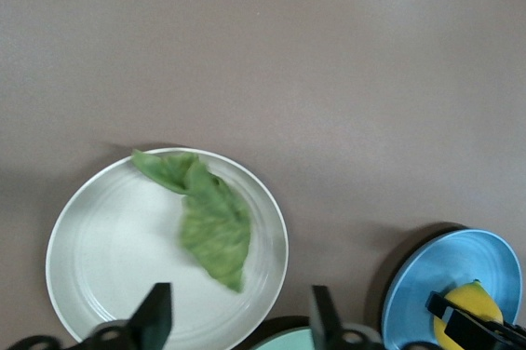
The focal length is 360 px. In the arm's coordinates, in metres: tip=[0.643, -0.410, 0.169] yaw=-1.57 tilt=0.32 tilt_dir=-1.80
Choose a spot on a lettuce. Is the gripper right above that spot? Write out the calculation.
Lettuce: pixel (209, 222)
Going straight down, the gripper lands at: (197, 224)
Offset right in the image ≈ 0.010 m
Offset up in the image ≈ 0.002 m
Image right, in the arm's axes = (cos(yaw), sin(yaw)) = (cos(-1.57), sin(-1.57)) = (0.001, -1.000)
Image up, in the arm's axes = (-sin(yaw), cos(yaw)) = (1.000, 0.001)
Move = offset right × image right + offset up × image up = 0.010 × (0.001, -1.000) + 0.002 × (1.000, 0.001) = (0.002, -0.010) m
Goal = tip + move = (0.643, -0.410) + (0.002, -0.010) = (0.645, -0.420) m
Length of the move = √(0.002² + (-0.010)²) = 0.010 m
Lined up (within 0.02 m)? 0.010 < 0.02, so yes
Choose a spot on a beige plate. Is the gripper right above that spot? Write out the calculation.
Beige plate: pixel (103, 265)
Going straight down, the gripper lands at: (197, 224)
Offset right in the image ≈ -0.077 m
Offset up in the image ≈ -0.033 m
Image right, in the arm's axes = (cos(yaw), sin(yaw)) = (cos(-1.57), sin(-1.57)) = (0.001, -1.000)
Image up, in the arm's axes = (-sin(yaw), cos(yaw)) = (1.000, 0.001)
Move = offset right × image right + offset up × image up = -0.077 × (0.001, -1.000) + (-0.033) × (1.000, 0.001) = (-0.033, 0.077) m
Goal = tip + move = (0.643, -0.410) + (-0.033, 0.077) = (0.610, -0.333) m
Length of the move = √((-0.033)² + 0.077²) = 0.084 m
Lined up (within 0.02 m)? 0.084 ≥ 0.02, so no
